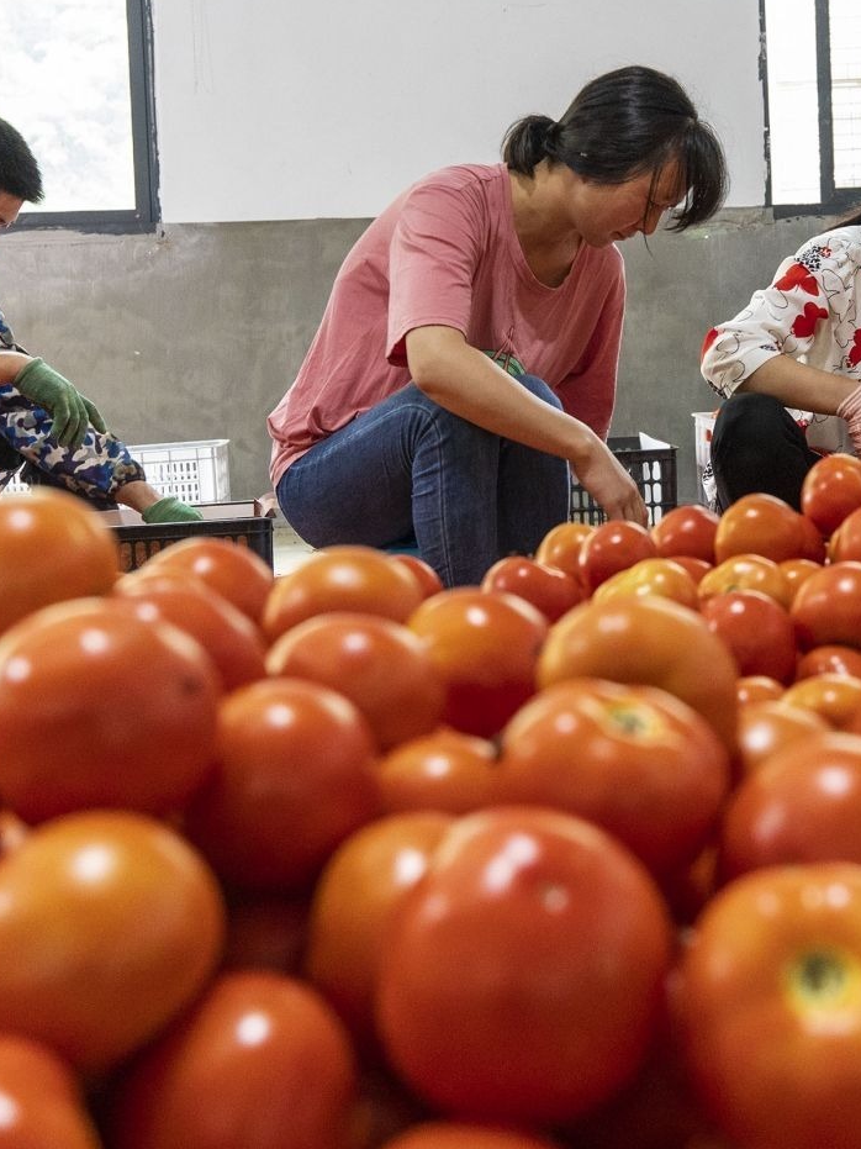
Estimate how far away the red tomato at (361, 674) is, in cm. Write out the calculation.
Edges: (292, 627), (438, 723)
True size ≈ 7.6 cm
Size in pixels = √((438 - 292)² + (723 - 627)²) = 175 px
Focal length ≈ 1670 px
Depth = focal length · true size / size in pixels = 1670 · 7.6 / 175 = 72.5 cm
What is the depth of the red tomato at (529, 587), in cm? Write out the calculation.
Edges: (493, 566), (576, 605)
True size ≈ 7.6 cm
Size in pixels = √((576 - 493)² + (605 - 566)²) = 92 px
Depth = focal length · true size / size in pixels = 1670 · 7.6 / 92 = 138.0 cm
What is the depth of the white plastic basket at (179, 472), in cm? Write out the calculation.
Edges: (129, 452), (229, 444)
True size ≈ 34.8 cm
Size in pixels = √((229 - 129)² + (452 - 444)²) = 100 px
Depth = focal length · true size / size in pixels = 1670 · 34.8 / 100 = 581.2 cm
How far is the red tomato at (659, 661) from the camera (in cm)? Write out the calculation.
Edges: (548, 632), (738, 695)
True size ≈ 9.1 cm
Size in pixels = √((738 - 548)² + (695 - 632)²) = 200 px
Depth = focal length · true size / size in pixels = 1670 · 9.1 / 200 = 76.0 cm
